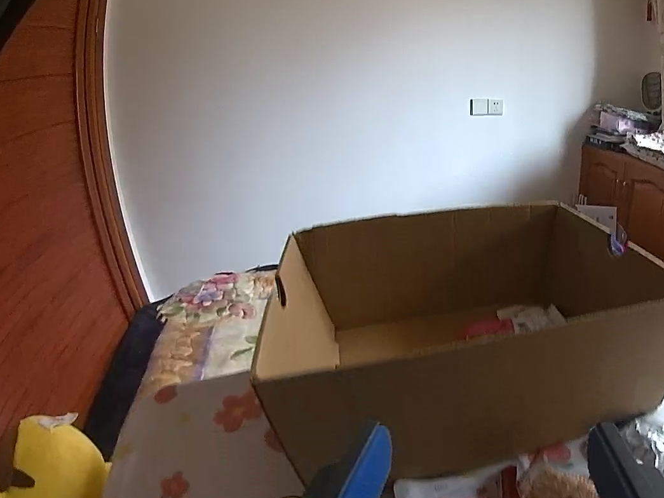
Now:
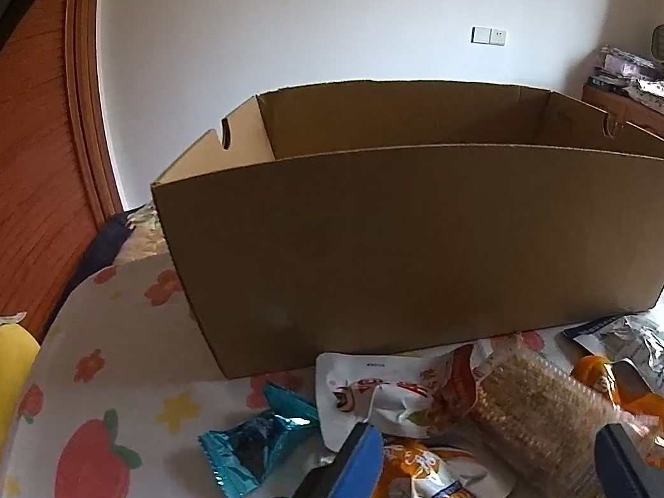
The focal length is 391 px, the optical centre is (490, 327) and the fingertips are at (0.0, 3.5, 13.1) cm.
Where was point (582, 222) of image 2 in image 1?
[596, 366]
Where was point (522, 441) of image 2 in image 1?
out of view
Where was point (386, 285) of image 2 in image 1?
[448, 434]
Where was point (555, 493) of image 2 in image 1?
out of view
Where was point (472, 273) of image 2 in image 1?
[512, 415]
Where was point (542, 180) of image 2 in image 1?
[564, 347]
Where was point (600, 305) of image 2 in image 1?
[614, 415]
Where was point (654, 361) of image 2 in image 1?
[659, 462]
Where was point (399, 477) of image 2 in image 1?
out of view
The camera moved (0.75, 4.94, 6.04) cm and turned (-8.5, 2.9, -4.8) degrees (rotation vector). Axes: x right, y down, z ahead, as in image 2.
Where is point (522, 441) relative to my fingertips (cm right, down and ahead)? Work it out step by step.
Match in image 1: out of view, so can't triangulate
Estimated depth ~ 16.5 cm
Right of the camera = (x - centre x) * depth / focal length = (522 - 490) * 16.5 / 391 = 1.4 cm
Down from the camera = (y - centre y) * depth / focal length = (441 - 327) * 16.5 / 391 = 4.8 cm
Offset = (right, down, depth) - fingertips = (1.4, 4.8, 16.5) - (0.0, 3.5, 13.1) = (1.4, 1.3, 3.4) cm
Between the fingers? no
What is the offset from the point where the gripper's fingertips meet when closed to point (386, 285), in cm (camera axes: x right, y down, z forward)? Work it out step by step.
Match in image 1: (448, 434)
Lens distortion: small
With the camera's turn undone = (448, 434) rotated by (8.5, -2.9, 4.8) degrees = (423, 370)
Shift in y = 370 - 285 = 85 px
Pixels from centre = 370 - 327 = 43 px
Depth = (focal length * move down - pixels from centre * move ahead) / shift = (391 * 4.94 - 43 * 6.04) / 85 = (1931.54 - 259.72) / 85 = 1671.82 / 85 = 19.7 cm
Right of the camera = (x - centre x) * depth / focal length = (386 - 490) * 19.7 / 391 = -5.2 cm
Down from the camera = (y - centre y) * depth / focal length = (285 - 327) * 19.7 / 391 = -2.1 cm
Offset = (right, down, depth) - fingertips = (-5.2, -2.1, 19.7) - (0.0, 3.5, 13.1) = (-5.2, -5.6, 6.6) cm
Between the fingers? no
